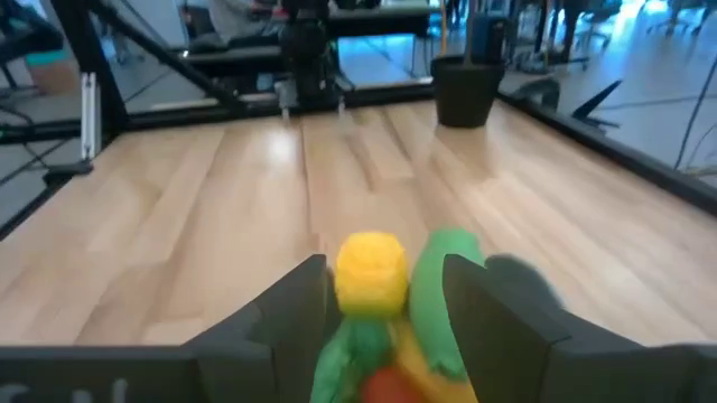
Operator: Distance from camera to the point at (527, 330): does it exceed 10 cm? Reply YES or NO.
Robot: NO.
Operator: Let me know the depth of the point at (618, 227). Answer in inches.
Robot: 13.7 in.
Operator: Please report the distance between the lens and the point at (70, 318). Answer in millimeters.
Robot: 283 mm.
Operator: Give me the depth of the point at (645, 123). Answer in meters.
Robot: 2.777 m.
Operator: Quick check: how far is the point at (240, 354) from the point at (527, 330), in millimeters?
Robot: 49 mm.
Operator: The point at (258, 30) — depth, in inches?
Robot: 42.1 in.
